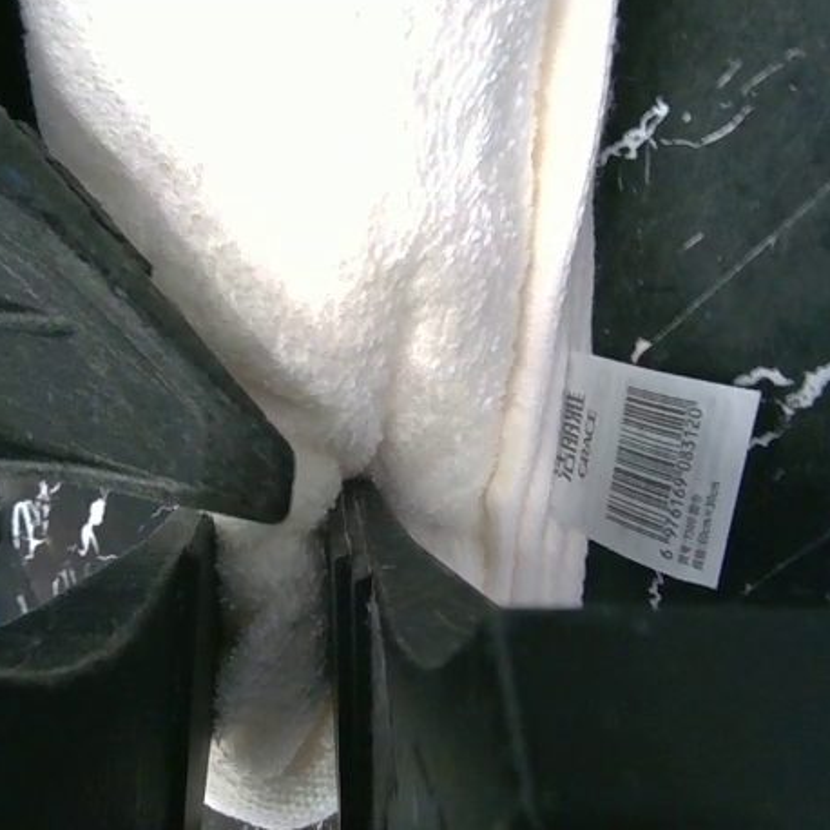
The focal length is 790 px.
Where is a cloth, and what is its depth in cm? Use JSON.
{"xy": [321, 122], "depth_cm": 10.3}
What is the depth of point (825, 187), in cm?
11.1
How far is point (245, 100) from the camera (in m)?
0.101
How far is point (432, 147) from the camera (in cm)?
10.7
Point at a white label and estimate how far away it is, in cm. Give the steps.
Pixel: (653, 426)
Edges: (627, 556), (666, 373)
Apparent span = √((666 − 627)² + (556 − 373)²) = 187 px
Real span ≈ 3.3 cm
Distance = focal length × real span / apparent span = 790 × 3.3 / 187 = 13.9 cm
